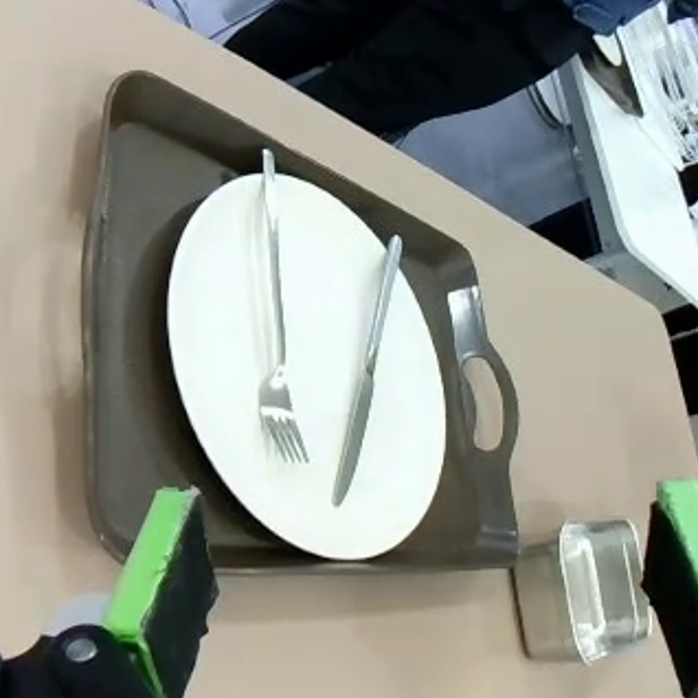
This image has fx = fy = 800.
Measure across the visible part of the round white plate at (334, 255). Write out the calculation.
True size ~ 24.9 cm
Edges: (237, 179), (374, 554)
Apparent size = sqrt((374 - 237)**2 + (554 - 179)**2) = 399 px
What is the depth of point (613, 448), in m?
0.911
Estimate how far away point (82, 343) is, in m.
0.384
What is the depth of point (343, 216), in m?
0.574
